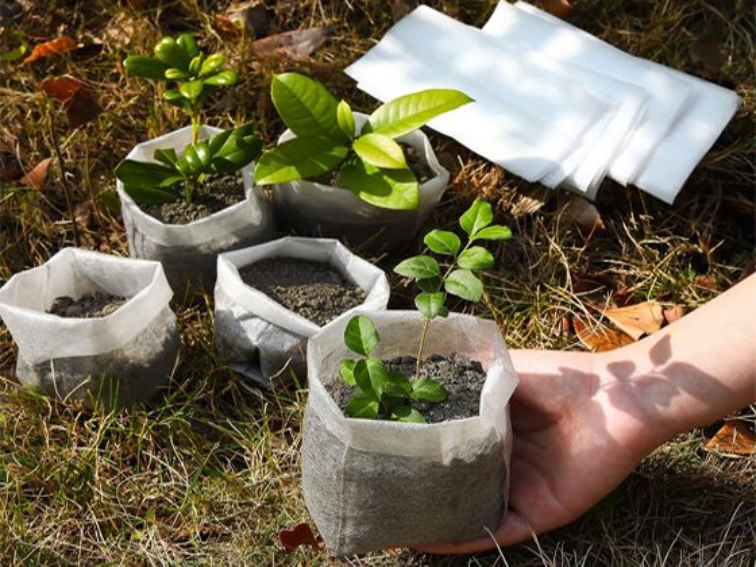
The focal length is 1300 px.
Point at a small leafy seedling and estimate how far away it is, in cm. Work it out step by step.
Position in the image: (344, 143)
Edge pixels: (269, 151), (471, 100)
Span in the image = √((471 − 269)² + (151 − 100)²) = 208 px
Actual span ≈ 12.4 cm
Distance from the camera = focal length × actual span ÷ span in the image = 1300 × 12.4 ÷ 208 = 77.5 cm
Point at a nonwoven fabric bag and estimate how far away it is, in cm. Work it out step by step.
Position in the image: (408, 455)
Edge pixels: (359, 552), (465, 317)
Span in the image = √((465 − 359)² + (552 − 317)²) = 258 px
Actual span ≈ 12.2 cm
Distance from the camera = focal length × actual span ÷ span in the image = 1300 × 12.2 ÷ 258 = 61.5 cm
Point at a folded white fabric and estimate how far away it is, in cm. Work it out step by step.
Position in the image: (497, 87)
Edge pixels: (378, 43), (581, 138)
Span in the image = √((581 − 378)² + (138 − 43)²) = 224 px
Actual span ≈ 14.6 cm
Distance from the camera = focal length × actual span ÷ span in the image = 1300 × 14.6 ÷ 224 = 84.7 cm
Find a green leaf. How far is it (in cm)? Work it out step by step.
Position in the image: (413, 111)
Edge pixels: (362, 128), (466, 95)
Span in the image = √((466 − 362)² + (128 − 95)²) = 109 px
Actual span ≈ 6.4 cm
Distance from the camera = focal length × actual span ÷ span in the image = 1300 × 6.4 ÷ 109 = 76.3 cm
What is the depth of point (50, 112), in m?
0.842
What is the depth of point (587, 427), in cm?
66.3
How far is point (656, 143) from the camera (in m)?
0.823
